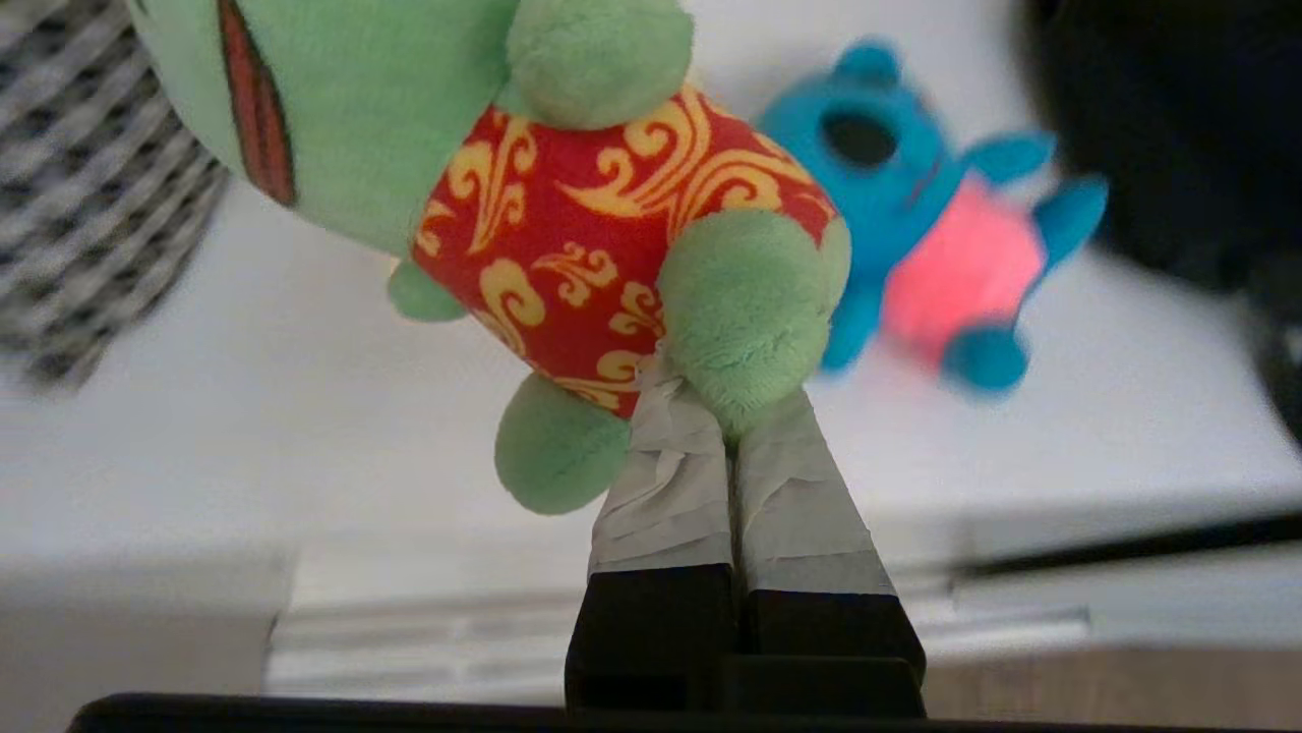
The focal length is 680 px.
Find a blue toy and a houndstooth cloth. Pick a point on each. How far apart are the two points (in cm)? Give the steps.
Blue toy: at (956, 252), depth ≈ 30.2 cm
Houndstooth cloth: at (110, 176), depth ≈ 25.0 cm
Gap in the image plane ≈ 33.8 cm
Depth gap = 30.2 − 25.0 = 5.2 cm
Distance = √(gap in the image plane² + depth gap²) = √(33.8² + 5.2²) = 34.2 cm
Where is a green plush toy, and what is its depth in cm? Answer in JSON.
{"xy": [485, 133], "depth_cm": 11.9}
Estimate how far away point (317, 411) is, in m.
0.30
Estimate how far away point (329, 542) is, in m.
0.28
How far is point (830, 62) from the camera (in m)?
0.42
